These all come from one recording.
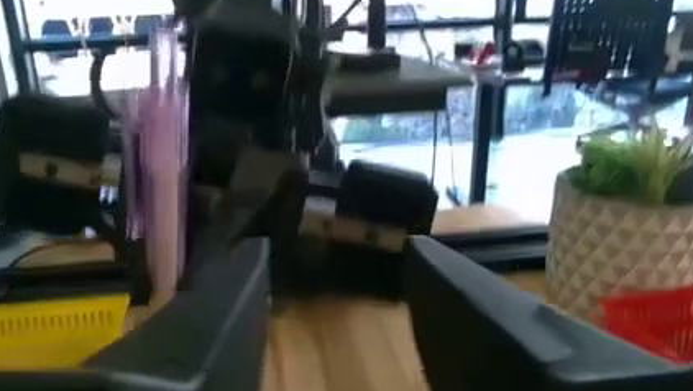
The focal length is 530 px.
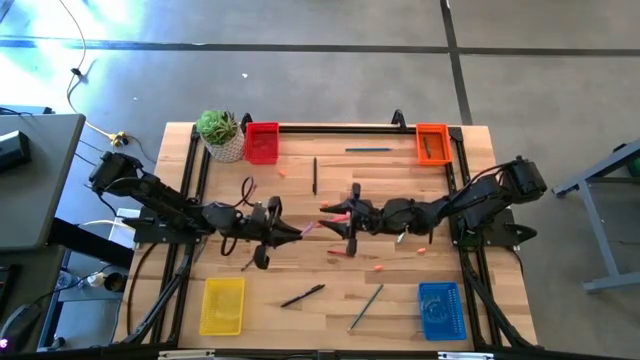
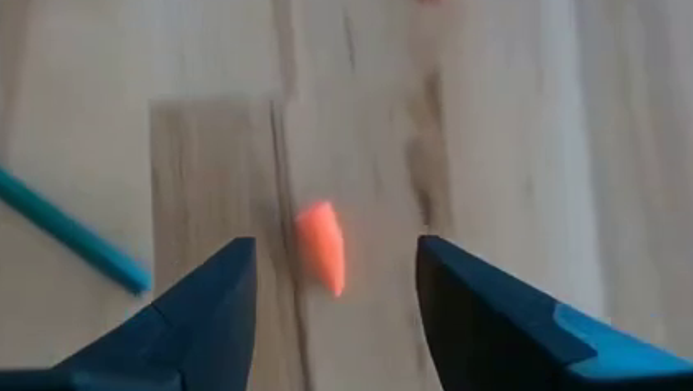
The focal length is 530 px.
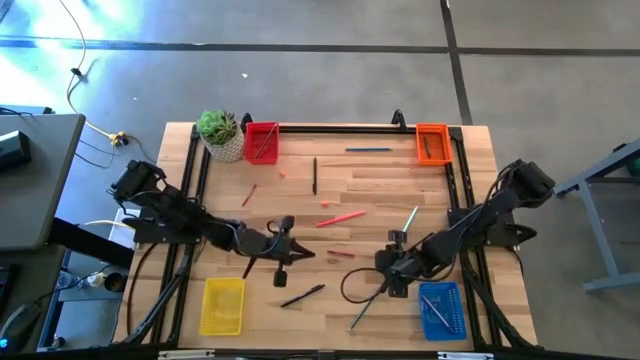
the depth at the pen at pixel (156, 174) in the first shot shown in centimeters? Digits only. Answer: 20
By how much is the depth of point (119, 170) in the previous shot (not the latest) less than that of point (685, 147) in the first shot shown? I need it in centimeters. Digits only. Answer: 34
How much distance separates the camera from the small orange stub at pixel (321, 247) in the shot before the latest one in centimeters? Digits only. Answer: 15
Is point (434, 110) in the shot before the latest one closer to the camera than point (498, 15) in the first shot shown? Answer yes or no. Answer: Yes.
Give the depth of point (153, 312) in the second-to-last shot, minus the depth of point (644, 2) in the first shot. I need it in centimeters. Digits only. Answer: -206
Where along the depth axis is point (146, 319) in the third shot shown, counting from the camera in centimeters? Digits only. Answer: 7
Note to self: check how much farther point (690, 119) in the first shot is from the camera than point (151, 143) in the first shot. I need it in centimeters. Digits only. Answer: 347
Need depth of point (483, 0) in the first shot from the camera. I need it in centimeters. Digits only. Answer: 353
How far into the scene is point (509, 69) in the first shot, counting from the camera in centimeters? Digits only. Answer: 230
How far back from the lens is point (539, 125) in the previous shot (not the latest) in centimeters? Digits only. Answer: 17
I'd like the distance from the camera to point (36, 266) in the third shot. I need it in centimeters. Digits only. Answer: 14
